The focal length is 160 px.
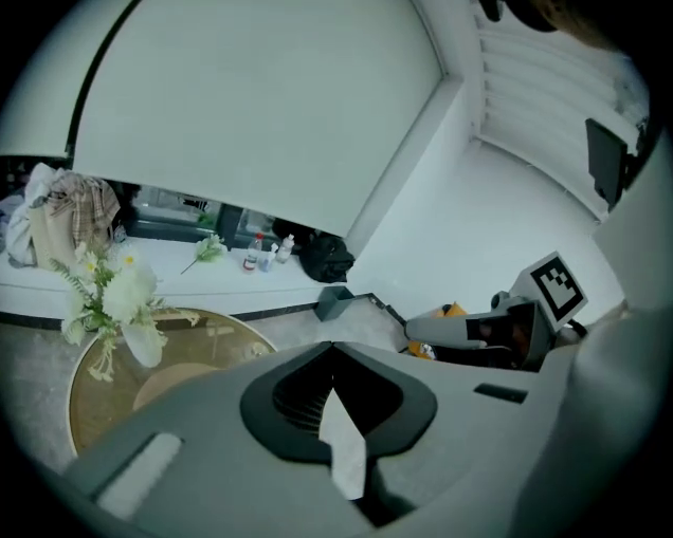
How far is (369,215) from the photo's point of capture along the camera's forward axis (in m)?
1.267

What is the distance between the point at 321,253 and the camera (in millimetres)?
1091

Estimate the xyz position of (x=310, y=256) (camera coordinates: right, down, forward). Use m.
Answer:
(-0.185, -0.091, 1.128)

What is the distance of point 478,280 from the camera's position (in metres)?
1.555

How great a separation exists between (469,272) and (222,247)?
7.804 ft

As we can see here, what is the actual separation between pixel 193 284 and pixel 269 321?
60.5 centimetres

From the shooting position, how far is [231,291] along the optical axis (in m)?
0.737

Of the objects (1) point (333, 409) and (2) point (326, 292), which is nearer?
(1) point (333, 409)

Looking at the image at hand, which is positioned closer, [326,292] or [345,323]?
[326,292]

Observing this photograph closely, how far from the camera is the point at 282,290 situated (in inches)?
39.36

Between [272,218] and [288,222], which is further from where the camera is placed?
[288,222]

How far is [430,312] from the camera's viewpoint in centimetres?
188.1

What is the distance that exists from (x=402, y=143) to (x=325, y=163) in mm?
795

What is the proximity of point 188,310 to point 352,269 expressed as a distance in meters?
1.182

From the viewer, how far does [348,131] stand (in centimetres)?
76.4

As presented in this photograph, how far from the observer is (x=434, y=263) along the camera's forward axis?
185.3cm

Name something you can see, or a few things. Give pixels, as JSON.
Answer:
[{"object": "vase", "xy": [143, 344]}, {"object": "table", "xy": [224, 335]}]

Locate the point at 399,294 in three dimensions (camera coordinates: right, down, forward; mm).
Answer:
(861, 350, 2095)
